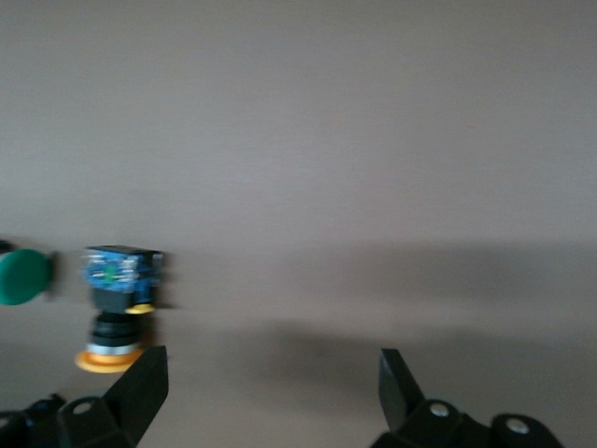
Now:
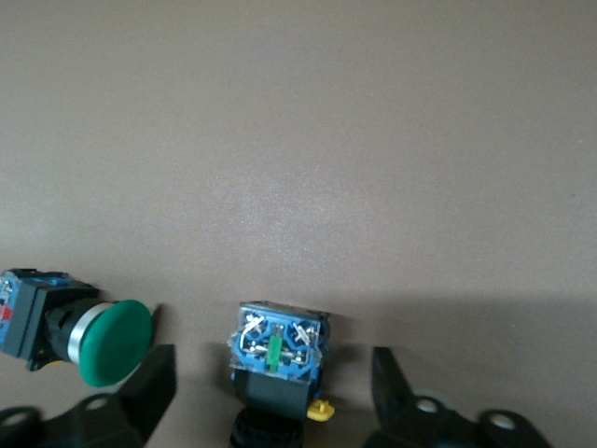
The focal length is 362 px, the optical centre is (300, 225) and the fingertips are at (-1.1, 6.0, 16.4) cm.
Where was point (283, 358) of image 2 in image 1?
[115, 279]
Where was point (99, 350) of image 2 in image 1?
[4, 282]
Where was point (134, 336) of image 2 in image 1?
[31, 272]
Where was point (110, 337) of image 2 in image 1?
[10, 273]
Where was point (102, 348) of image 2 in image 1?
[5, 280]
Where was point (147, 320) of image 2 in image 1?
[42, 262]
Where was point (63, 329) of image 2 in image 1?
out of view
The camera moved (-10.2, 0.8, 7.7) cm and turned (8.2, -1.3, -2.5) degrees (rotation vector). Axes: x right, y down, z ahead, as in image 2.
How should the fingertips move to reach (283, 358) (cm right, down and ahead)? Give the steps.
Same point in image 1: (115, 279)
Lens distortion: small
Corrected for the turn = (115, 279) rotated by (-8.2, 1.3, 2.5) degrees = (116, 324)
Disparity in x = 116 - 283 = -167 px
Pixels from centre = 116 - 300 = -184 px
Depth = (focal length * move right - pixels from centre * move ahead) / disparity = (362 * (-10.2) - (-184) * 7.7) / (-167) = (-3692.4 - (-1416.8)) / (-167) = -2275.6 / (-167) = 13.6 cm
Right of the camera = (x - centre x) * depth / focal length = (283 - 300) * 13.6 / 362 = -0.6 cm
Down from the camera = (y - centre y) * depth / focal length = (358 - 225) * 13.6 / 362 = 5.0 cm
From the fingertips = (right, down, depth) - fingertips = (-0.6, 5.0, 13.6) - (-1.1, 6.0, 16.4) = (0.5, -1.0, -2.8) cm
Between the fingers? maybe
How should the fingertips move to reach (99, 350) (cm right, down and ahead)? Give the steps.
Same point in image 1: (4, 282)
Lens distortion: small
Corrected for the turn = (4, 282) rotated by (-8.2, 1.3, 2.5) degrees = (5, 322)
Disparity in x = 5 - 99 = -94 px
Pixels from centre = 5 - 300 = -295 px
Depth = (focal length * move right - pixels from centre * move ahead) / disparity = (362 * (-10.2) - (-295) * 7.7) / (-94) = (-3692.4 - (-2271.5)) / (-94) = -1420.9 / (-94) = 15.1 cm
Right of the camera = (x - centre x) * depth / focal length = (99 - 300) * 15.1 / 362 = -8.4 cm
Down from the camera = (y - centre y) * depth / focal length = (350 - 225) * 15.1 / 362 = 5.2 cm
From the fingertips = (right, down, depth) - fingertips = (-8.4, 5.2, 15.1) - (-1.1, 6.0, 16.4) = (-7.3, -0.8, -1.3) cm
Between the fingers? no
